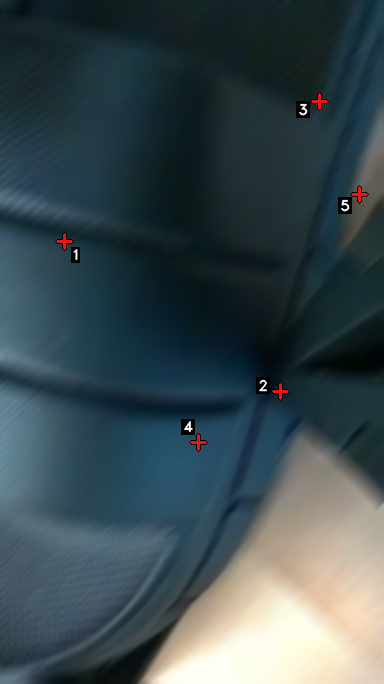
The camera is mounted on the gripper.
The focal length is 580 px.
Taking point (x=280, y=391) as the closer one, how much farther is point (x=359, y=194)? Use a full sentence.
Relative to the camera, point (x=359, y=194) is deeper than point (x=280, y=391) by 2.5 cm.
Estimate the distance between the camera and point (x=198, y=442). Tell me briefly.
The image puts point (x=198, y=442) at a depth of 9.6 cm.
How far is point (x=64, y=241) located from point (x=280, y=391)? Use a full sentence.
The real-world distance between point (x=64, y=241) and point (x=280, y=391) is approximately 4.2 cm.
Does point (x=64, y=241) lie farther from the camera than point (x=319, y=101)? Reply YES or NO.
NO
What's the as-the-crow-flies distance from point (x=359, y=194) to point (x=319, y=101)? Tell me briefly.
The distance separating point (x=359, y=194) and point (x=319, y=101) is roughly 2.4 cm.
